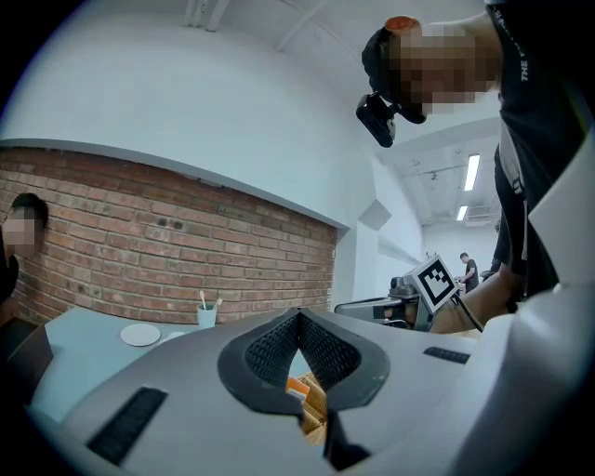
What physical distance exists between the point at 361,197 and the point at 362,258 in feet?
1.598

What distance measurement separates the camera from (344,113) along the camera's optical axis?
128.2 centimetres

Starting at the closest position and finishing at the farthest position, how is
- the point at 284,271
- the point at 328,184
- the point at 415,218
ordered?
the point at 284,271 → the point at 328,184 → the point at 415,218

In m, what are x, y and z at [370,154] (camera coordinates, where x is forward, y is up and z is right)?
(1.019, 0.724, 0.627)

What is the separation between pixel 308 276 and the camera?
0.947m

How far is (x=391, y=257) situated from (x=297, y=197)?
2.188 meters

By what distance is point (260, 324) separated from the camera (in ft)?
0.271

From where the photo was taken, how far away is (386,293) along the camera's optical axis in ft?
6.272

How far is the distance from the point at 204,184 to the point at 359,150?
1268 mm

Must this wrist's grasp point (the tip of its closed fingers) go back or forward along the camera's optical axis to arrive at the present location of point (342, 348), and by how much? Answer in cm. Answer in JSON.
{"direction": "back", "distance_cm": 4.7}

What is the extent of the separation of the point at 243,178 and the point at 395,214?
246.0 centimetres

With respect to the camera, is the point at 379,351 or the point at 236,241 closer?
the point at 379,351

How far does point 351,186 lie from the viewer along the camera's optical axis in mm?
1103

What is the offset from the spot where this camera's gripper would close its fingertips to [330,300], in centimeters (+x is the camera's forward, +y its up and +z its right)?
(96.8, -45.2, 26.4)

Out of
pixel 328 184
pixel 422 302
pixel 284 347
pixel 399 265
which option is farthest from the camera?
pixel 399 265

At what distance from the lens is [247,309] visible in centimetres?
67.7

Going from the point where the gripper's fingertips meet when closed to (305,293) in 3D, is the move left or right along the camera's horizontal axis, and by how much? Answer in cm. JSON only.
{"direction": "right", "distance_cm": 4.8}

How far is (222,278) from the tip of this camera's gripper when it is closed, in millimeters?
641

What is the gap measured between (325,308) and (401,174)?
3106 mm

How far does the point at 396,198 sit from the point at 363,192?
1857 millimetres

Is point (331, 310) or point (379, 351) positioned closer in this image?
point (379, 351)

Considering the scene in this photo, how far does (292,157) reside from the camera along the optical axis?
755 mm

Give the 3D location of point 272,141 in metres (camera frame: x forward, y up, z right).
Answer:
(0.678, 0.537, -0.134)

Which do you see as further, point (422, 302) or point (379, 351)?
point (422, 302)

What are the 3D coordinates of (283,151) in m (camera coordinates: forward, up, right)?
(0.716, 0.498, -0.080)

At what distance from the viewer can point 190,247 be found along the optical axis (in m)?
0.539

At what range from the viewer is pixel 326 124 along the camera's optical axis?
1012 millimetres
